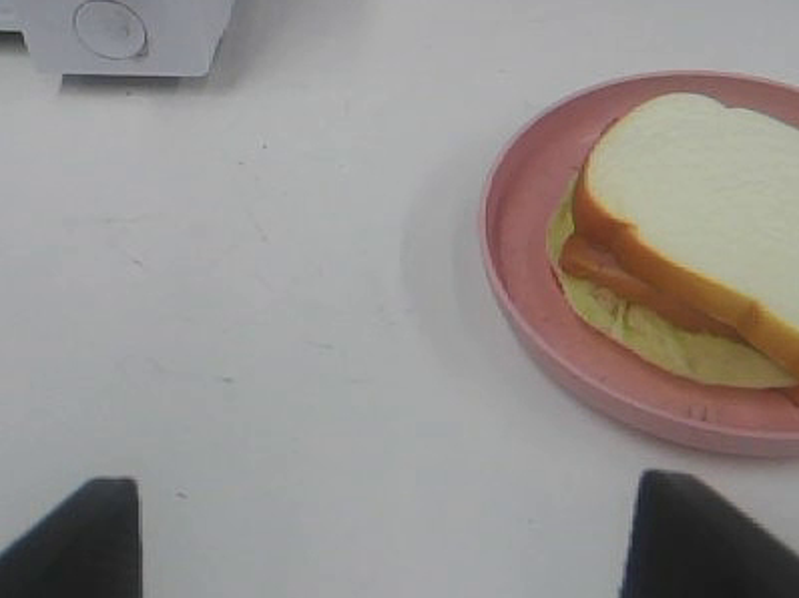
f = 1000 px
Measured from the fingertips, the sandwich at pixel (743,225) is 312 mm away.
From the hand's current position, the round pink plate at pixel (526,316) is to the right.
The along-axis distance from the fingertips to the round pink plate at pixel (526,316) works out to 289 mm.
